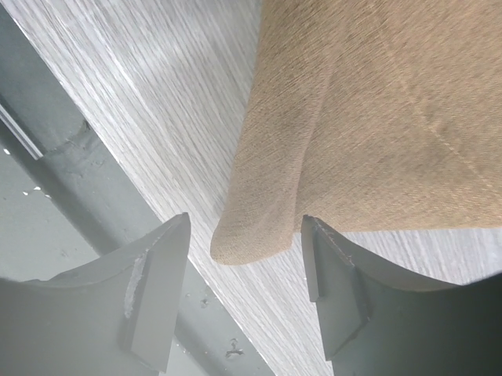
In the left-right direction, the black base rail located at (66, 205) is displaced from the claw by 10.2 cm to the left.
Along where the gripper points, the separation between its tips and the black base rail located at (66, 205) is 2.0 cm.
